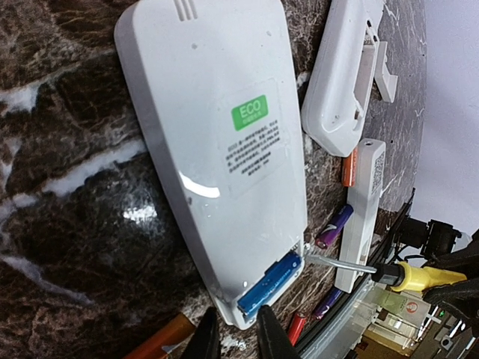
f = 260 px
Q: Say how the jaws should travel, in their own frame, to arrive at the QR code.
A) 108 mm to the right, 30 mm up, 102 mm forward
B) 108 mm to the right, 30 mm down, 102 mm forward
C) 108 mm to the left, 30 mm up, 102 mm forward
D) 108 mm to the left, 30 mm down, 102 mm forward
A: A
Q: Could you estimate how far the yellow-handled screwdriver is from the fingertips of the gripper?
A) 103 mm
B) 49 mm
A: A
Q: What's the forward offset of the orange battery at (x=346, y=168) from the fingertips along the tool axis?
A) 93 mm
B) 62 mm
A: A
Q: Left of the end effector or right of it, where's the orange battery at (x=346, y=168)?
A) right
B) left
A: A
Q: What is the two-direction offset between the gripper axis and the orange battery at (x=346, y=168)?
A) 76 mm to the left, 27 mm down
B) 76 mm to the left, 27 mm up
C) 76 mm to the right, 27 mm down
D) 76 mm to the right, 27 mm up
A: D
